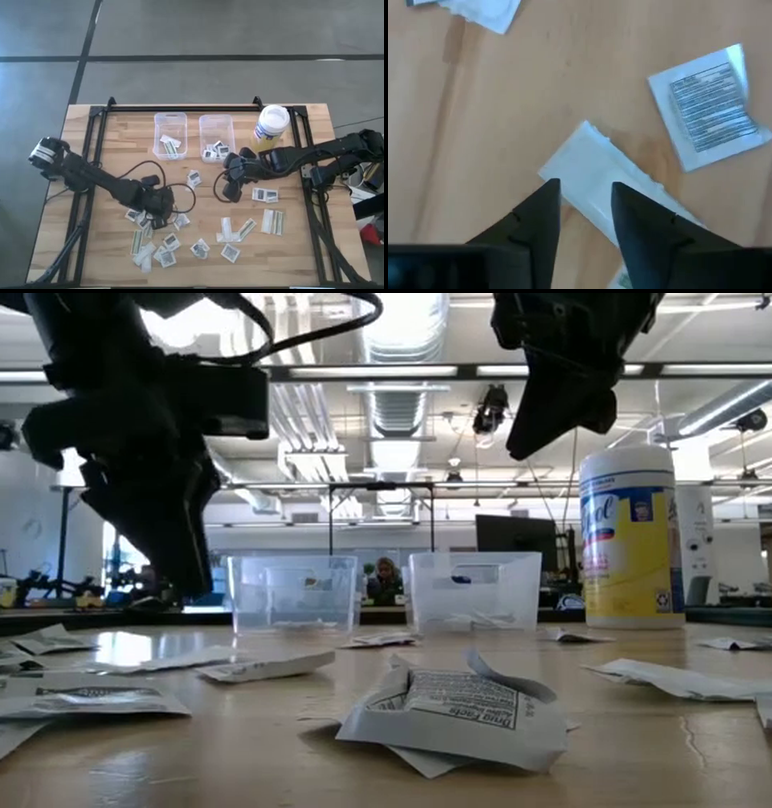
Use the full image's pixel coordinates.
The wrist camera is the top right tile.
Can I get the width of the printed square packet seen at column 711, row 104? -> approximately 45 millimetres
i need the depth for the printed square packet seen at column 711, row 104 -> approximately 140 millimetres
